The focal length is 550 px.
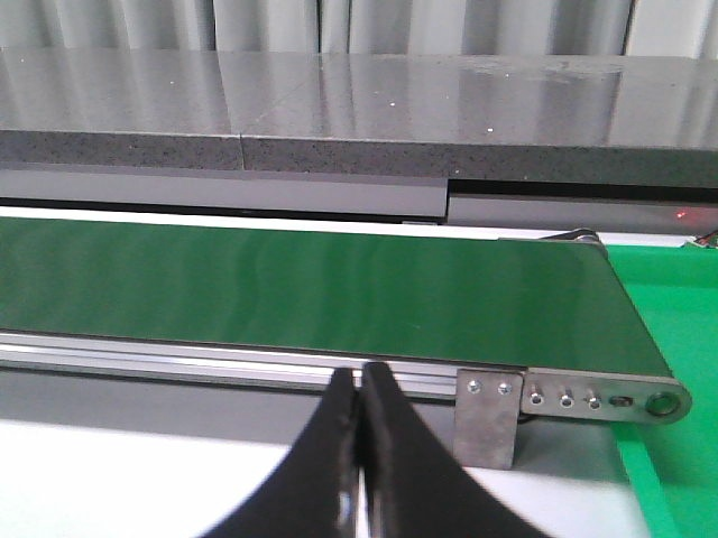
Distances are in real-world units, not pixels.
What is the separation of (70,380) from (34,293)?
72mm

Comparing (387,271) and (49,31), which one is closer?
(387,271)

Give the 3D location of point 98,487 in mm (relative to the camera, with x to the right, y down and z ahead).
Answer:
(-145, 130, 314)

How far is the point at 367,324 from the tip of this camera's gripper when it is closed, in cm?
21.1

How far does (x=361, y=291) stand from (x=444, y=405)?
8.7 centimetres

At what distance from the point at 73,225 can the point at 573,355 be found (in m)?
0.387

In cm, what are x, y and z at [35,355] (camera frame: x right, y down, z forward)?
(-18.8, 5.9, 32.7)

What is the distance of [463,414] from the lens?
0.305 meters

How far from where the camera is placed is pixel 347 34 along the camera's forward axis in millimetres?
1161

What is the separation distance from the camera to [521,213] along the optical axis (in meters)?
0.602

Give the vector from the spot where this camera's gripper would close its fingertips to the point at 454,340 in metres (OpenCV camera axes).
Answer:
(0.053, 0.016, 0.196)

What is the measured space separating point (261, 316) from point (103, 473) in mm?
126

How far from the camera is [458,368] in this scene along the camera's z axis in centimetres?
29.5

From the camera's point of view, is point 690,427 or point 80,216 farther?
point 80,216

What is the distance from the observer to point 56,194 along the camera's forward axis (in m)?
0.667

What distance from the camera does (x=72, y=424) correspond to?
356mm

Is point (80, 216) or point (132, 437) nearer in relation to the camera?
point (132, 437)

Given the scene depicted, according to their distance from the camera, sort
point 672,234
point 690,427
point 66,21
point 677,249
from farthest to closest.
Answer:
point 66,21
point 672,234
point 677,249
point 690,427

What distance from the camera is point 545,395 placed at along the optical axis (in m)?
0.288

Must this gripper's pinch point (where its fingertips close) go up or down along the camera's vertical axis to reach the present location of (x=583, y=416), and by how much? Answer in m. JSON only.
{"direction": "down", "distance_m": 0.051}

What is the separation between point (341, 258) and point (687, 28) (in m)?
0.988

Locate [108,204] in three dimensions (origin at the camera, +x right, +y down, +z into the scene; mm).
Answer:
(-296, -62, 667)

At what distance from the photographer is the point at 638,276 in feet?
1.591

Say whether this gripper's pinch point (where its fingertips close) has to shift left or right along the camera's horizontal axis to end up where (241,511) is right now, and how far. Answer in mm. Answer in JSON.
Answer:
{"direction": "left", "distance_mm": 17}

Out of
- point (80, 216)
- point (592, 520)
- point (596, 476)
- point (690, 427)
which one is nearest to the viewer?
point (592, 520)

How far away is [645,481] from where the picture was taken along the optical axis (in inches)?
10.81

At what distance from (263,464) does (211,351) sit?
0.076m
